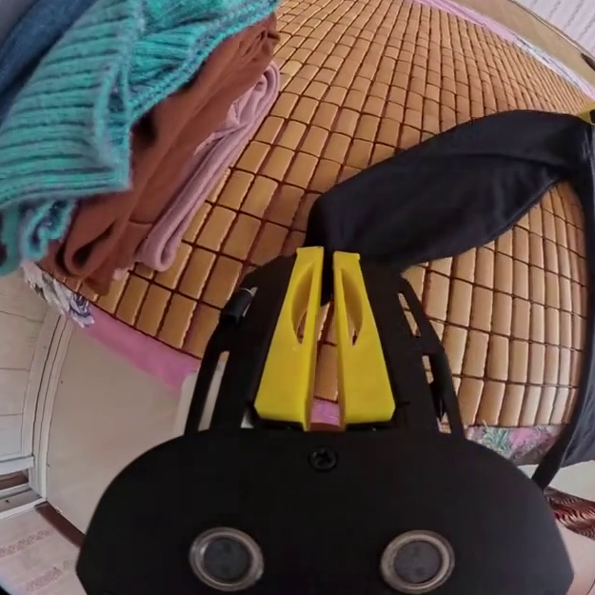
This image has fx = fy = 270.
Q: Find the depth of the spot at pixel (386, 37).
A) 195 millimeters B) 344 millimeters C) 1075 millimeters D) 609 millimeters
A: B
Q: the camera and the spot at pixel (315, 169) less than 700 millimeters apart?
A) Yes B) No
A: A
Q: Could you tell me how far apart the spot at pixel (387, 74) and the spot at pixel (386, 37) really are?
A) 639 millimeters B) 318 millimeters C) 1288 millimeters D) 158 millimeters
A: D
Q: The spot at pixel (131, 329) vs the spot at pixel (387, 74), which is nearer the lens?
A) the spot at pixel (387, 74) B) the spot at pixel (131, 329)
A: B
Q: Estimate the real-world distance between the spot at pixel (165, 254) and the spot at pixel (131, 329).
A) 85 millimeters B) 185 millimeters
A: A
